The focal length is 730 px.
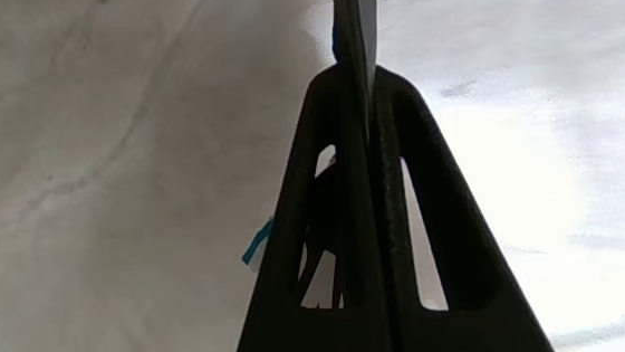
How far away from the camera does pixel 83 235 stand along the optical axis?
5.94 inches

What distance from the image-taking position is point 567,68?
16.6cm

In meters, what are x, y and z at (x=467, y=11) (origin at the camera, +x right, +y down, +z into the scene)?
(0.034, -0.036, 0.159)

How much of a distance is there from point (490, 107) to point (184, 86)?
68 millimetres

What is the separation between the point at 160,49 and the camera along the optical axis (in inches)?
5.82

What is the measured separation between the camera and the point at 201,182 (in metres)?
0.154

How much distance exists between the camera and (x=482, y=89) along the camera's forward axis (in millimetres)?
163

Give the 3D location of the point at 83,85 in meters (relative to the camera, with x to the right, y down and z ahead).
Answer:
(-0.047, -0.018, 0.146)

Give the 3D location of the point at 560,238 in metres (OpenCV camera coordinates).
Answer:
(0.057, 0.014, 0.172)

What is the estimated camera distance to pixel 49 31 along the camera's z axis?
143mm

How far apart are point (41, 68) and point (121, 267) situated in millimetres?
44

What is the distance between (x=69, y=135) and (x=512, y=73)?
97 millimetres

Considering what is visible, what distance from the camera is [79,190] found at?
0.149 meters

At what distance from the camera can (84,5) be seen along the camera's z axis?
14.4 cm

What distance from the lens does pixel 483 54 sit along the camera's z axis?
162 mm

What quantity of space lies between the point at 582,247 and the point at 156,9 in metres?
0.111

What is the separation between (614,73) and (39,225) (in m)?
0.132

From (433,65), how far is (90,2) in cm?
7.4
